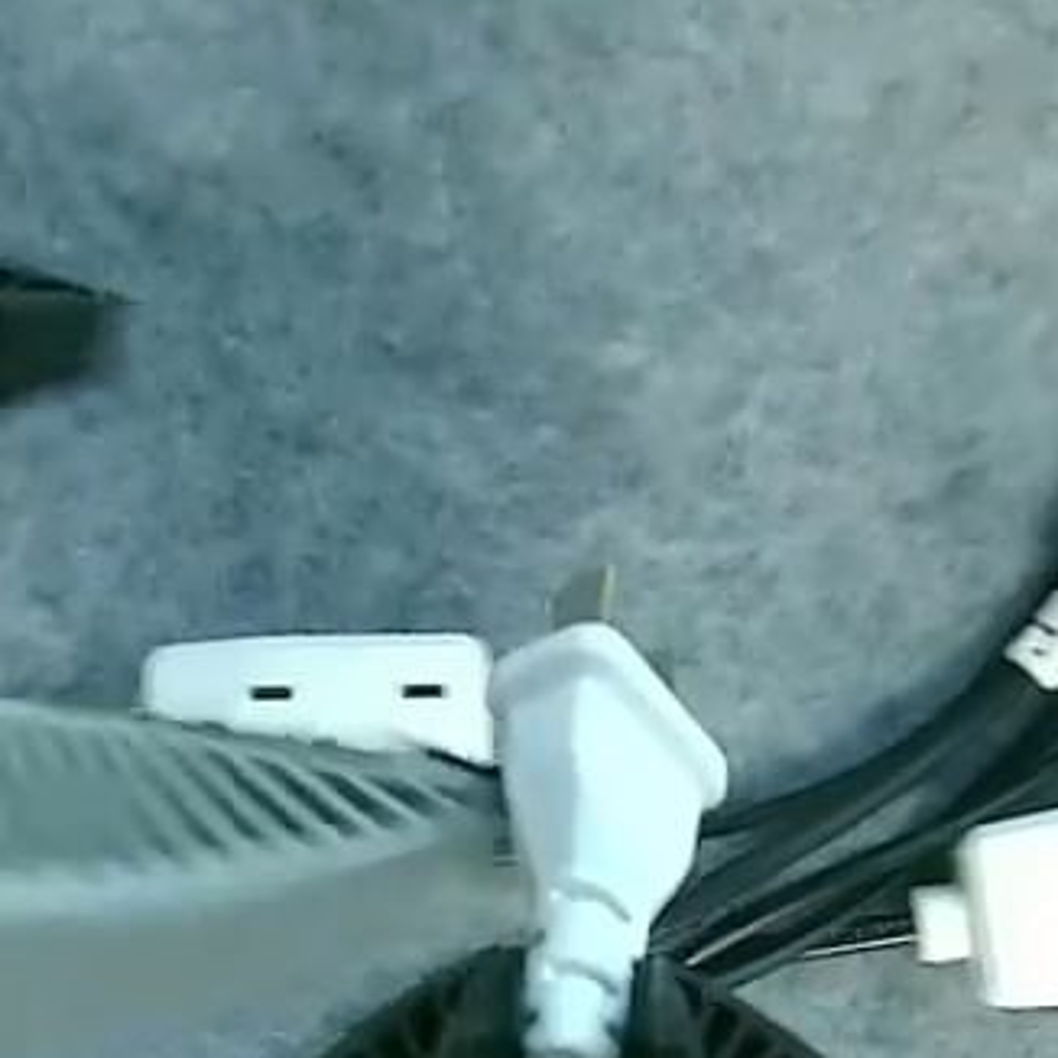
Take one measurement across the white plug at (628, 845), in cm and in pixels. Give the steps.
Physical size ≈ 1.8 cm
Opposite edges: (517, 857), (694, 839)
Size in the image = √((694 − 517)² + (857 − 839)²) = 178 px
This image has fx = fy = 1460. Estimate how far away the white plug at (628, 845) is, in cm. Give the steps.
Depth = focal length × physical size / size in the image = 1460 × 1.8 / 178 = 14.8 cm
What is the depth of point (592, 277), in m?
0.250
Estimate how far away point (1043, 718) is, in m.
0.237
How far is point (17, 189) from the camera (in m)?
0.248
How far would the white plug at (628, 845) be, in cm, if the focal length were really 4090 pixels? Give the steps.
Depth = focal length × physical size / size in the image = 4090 × 1.8 / 178 = 41.4 cm
